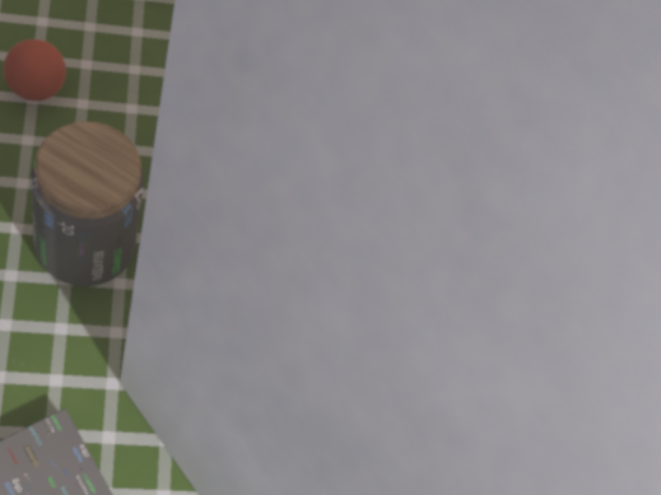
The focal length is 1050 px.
Q1. Along the viewing direction, how far away is the ball located at (35, 70)? Reply in plain English.
A1. Roughly 84.5 cm.

Q2. Distance of the jar located at (85, 202) from the lens? Reply in plain English.
A2. I'd say 71.4 cm.

Q3. At what distance from the camera does the box located at (47, 493) appear? Reply in plain English.
A3. Looks like 71.1 cm.

Q4. Which is nearer to us in this shot, point (191, 61) or point (21, 166)? Reply in plain English.
A4. I'd say point (191, 61).

Q5. How far from the box located at (47, 493) is point (143, 159)? Reply in plain English.
A5. Somewhere around 30.0 cm.

